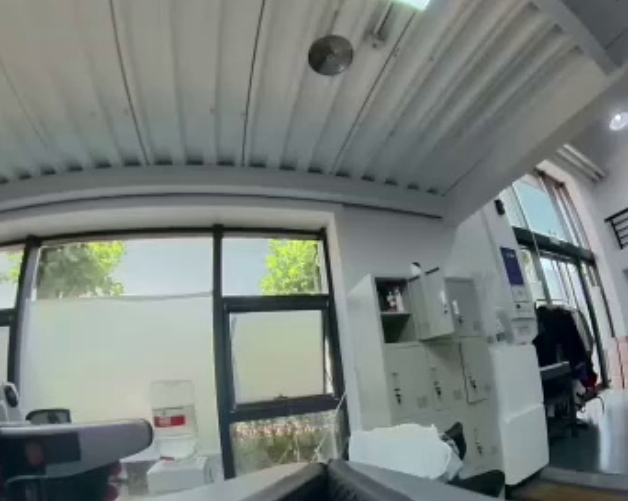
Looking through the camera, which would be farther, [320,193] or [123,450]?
[320,193]

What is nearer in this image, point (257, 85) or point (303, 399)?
point (257, 85)

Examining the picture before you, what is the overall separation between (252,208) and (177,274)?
822mm

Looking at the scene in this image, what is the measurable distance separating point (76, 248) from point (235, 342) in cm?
165.1

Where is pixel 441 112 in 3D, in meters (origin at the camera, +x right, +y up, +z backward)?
(0.931, 1.075, -1.989)

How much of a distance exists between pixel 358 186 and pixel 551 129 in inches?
64.64

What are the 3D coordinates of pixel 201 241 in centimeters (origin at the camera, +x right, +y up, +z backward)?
(-97.9, 10.5, -238.4)

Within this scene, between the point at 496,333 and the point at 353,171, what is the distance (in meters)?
1.84

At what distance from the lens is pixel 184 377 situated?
6.007 feet

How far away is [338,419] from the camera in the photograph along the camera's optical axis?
78.66 inches

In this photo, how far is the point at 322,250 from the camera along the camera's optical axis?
8.661ft

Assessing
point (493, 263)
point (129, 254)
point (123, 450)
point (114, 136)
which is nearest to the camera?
point (123, 450)

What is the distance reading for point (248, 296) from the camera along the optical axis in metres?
2.22

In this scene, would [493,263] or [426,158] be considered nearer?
[426,158]

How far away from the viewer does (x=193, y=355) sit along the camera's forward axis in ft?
6.32

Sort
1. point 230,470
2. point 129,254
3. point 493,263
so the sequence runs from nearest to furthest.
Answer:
point 230,470 → point 129,254 → point 493,263

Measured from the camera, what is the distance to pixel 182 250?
2.30 meters

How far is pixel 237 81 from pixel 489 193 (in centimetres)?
227.5

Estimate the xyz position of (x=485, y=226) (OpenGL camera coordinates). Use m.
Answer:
(2.088, 0.377, -3.163)

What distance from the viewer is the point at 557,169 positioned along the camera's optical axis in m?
5.00

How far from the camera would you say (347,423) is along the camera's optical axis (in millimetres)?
1935

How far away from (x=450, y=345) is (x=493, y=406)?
0.61 meters

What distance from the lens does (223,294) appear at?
7.269 feet
